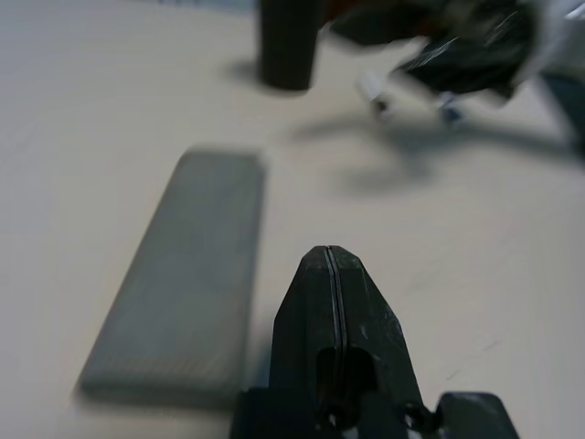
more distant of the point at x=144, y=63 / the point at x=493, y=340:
point at x=144, y=63
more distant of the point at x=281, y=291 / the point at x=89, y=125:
point at x=89, y=125
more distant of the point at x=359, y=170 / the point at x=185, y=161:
point at x=359, y=170
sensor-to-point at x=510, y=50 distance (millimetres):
229
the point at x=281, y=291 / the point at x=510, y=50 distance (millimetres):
211
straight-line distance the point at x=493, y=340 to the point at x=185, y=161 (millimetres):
190
